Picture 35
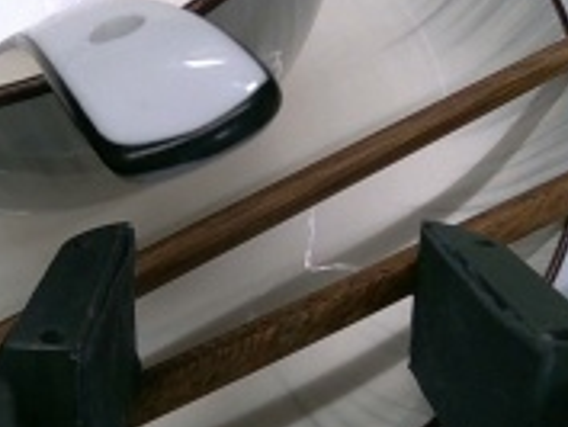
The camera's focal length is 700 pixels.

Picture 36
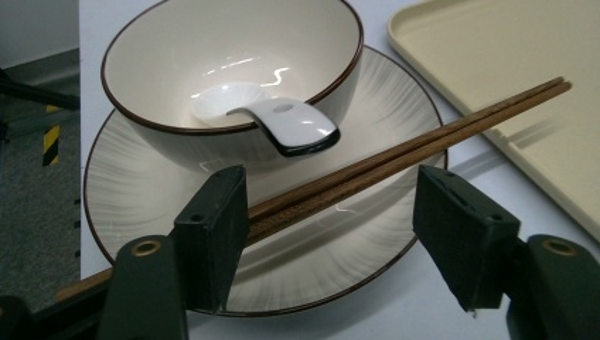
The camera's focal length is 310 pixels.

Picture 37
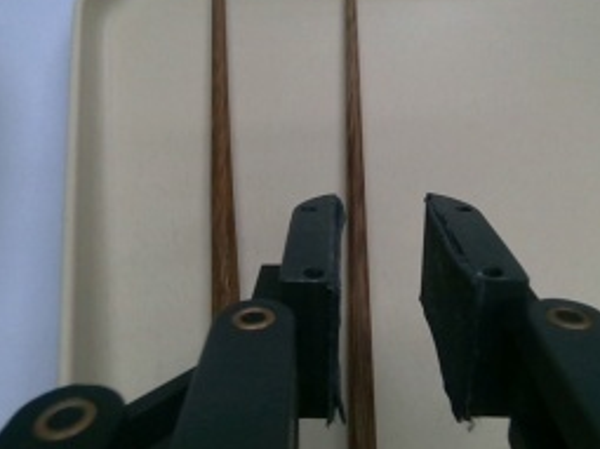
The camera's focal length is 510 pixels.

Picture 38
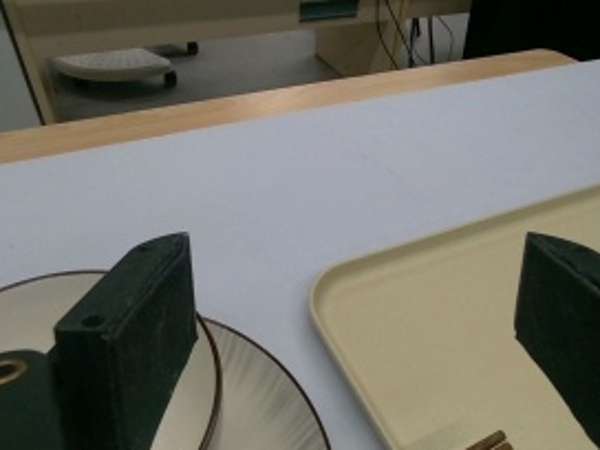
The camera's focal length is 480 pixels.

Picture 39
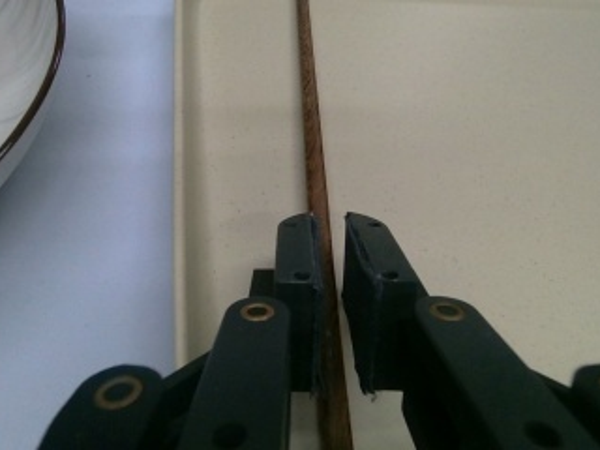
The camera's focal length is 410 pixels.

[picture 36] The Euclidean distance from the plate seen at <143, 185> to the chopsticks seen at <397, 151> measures 13.3 centimetres.
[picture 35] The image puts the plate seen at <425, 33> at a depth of 16.6 centimetres.
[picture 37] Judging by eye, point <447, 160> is 17.0 centimetres from the camera.
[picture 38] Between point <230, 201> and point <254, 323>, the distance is 11.3 centimetres.
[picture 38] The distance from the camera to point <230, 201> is 35.1 centimetres.
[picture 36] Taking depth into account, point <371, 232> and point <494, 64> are 16.6 centimetres apart.
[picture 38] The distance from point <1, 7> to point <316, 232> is 117.7 centimetres.
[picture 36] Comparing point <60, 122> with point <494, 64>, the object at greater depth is point <60, 122>.
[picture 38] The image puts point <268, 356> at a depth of 21.4 centimetres.
